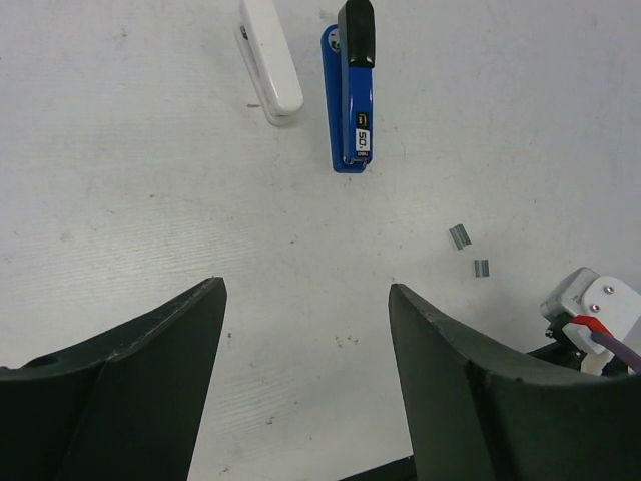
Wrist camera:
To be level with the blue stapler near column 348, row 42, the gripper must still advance 268 mm.
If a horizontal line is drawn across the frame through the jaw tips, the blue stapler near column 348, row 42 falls above it.
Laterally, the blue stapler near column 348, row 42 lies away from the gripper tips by 26 mm right.
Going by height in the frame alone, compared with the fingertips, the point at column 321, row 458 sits lower.
